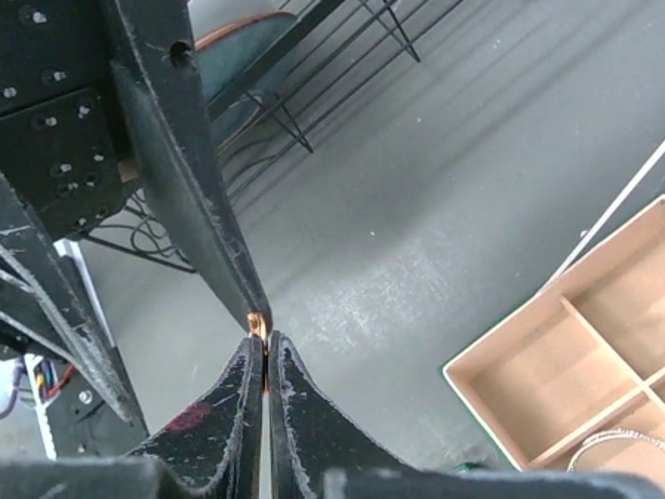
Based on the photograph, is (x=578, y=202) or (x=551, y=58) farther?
(x=551, y=58)

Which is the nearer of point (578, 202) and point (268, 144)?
point (578, 202)

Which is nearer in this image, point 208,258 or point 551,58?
point 208,258

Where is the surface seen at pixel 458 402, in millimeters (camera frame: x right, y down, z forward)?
(90, 109, 420)

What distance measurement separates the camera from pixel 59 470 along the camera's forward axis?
0.105 feet

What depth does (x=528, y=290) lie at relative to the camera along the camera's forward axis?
1.391 feet

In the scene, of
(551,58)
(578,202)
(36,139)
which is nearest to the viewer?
(36,139)

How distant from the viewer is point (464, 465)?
390mm

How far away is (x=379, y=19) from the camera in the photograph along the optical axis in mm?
561

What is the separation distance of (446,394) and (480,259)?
10.4cm

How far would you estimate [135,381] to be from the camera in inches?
22.39

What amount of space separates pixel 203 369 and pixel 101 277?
194mm

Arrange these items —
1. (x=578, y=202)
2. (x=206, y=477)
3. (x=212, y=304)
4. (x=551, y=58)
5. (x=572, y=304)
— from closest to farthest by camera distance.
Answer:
(x=206, y=477) < (x=572, y=304) < (x=578, y=202) < (x=551, y=58) < (x=212, y=304)

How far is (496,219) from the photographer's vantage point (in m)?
0.452

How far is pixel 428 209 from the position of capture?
18.91 inches

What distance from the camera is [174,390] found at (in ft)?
1.779

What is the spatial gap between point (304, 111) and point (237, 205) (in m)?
0.113

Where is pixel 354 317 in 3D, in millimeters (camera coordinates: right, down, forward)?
(18, 56, 480)

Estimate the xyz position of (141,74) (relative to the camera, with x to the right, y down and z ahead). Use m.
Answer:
(-0.052, -0.047, 0.155)

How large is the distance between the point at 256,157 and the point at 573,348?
1.124 feet

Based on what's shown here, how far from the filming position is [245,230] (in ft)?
1.850

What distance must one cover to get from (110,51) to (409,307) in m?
0.334

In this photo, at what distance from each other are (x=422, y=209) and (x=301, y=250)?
115 millimetres
